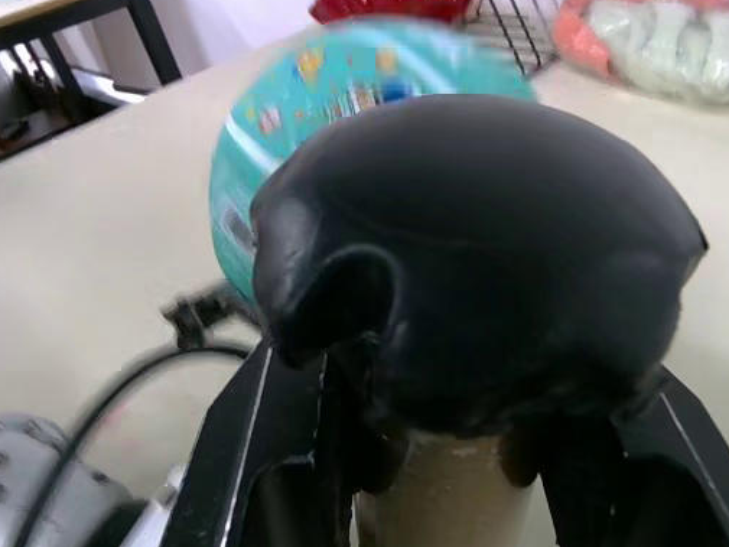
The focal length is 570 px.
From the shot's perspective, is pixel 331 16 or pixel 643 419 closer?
pixel 643 419

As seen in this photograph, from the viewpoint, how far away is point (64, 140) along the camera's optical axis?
2.249 feet

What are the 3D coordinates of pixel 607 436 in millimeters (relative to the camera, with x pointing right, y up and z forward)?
(28, -19, 65)

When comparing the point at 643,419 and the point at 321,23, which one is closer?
the point at 643,419

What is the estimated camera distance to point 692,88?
16.74 inches

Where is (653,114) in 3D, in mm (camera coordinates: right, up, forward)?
(239, 131, 457)

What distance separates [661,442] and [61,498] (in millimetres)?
195

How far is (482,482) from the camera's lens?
0.07 meters

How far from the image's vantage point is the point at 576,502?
0.07 metres

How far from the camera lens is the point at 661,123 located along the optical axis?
445 mm

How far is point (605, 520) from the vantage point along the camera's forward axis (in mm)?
65

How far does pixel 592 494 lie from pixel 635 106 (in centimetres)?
48.5

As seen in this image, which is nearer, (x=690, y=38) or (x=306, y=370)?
(x=306, y=370)

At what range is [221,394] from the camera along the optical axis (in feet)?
0.23

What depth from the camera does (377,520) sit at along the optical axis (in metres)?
0.08

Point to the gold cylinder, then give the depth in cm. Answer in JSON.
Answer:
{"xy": [446, 531], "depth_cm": 7.6}

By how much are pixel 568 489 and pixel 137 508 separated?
178 millimetres

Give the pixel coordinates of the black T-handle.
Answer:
(477, 257)

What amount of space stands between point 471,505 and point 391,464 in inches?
0.48
